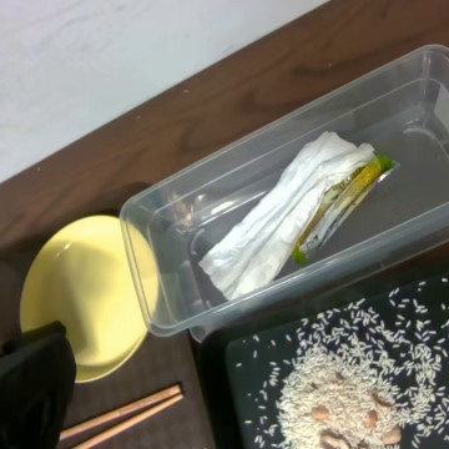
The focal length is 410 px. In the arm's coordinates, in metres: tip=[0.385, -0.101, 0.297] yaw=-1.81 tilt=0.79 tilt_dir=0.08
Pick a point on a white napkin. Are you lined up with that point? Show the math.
White napkin: at (242, 262)
Going straight down, the gripper lands at: (369, 359)
Gap right in the image ≈ -0.118 m
Gap up in the image ≈ 0.092 m
Image right, in the arm's axes = (cos(yaw), sin(yaw)) = (cos(-1.81), sin(-1.81)) = (-0.237, -0.972)
Image up, in the arm's axes = (-sin(yaw), cos(yaw)) = (0.972, -0.237)
Move = gap right · image right + gap up · image up = -0.118 · (-0.237, -0.972) + 0.092 · (0.972, -0.237) = (0.117, 0.093) m
Target = tip + move = (0.385, -0.101) + (0.117, 0.093) = (0.502, -0.008) m
Length of the move = √(0.117² + 0.093²) = 0.149 m
Lined up (within 0.02 m)? 0.149 ≥ 0.02, so no
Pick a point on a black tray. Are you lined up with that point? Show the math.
Black tray: at (228, 347)
Going straight down, the gripper lands at: (369, 359)
Gap right in the image ≈ -0.138 m
Gap up in the image ≈ 0.010 m
Image right, in the arm's axes = (cos(yaw), sin(yaw)) = (cos(-1.81), sin(-1.81)) = (-0.237, -0.972)
Image up, in the arm's axes = (-sin(yaw), cos(yaw)) = (0.972, -0.237)
Move = gap right · image right + gap up · image up = -0.138 · (-0.237, -0.972) + 0.010 · (0.972, -0.237) = (0.042, 0.132) m
Target = tip + move = (0.385, -0.101) + (0.042, 0.132) = (0.427, 0.031) m
Length of the move = √(0.042² + 0.132²) = 0.139 m
Lined up (within 0.02 m)? 0.139 ≥ 0.02, so no
